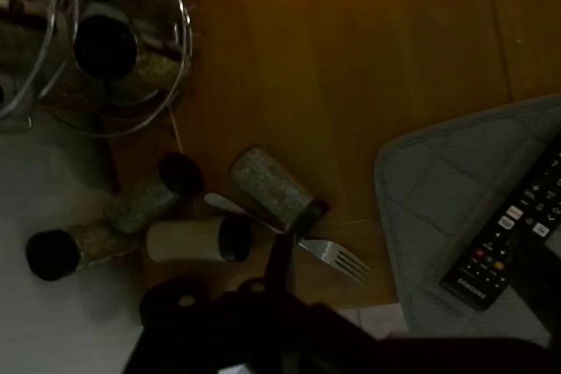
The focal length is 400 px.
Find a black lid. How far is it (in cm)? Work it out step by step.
Position in the image: (51, 252)
Endpoints: (41, 232), (63, 276)
Size in the image = sqrt((63 - 41)**2 + (276 - 232)**2) = 49 px
Real size ~ 4.2 cm
Distance from the camera = focal length * real size / size in the image = 400 * 4.2 / 49 = 34.3 cm
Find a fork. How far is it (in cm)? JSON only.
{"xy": [325, 249], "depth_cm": 36.8}
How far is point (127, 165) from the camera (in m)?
0.412
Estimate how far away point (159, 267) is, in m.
0.420
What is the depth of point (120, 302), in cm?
42.1
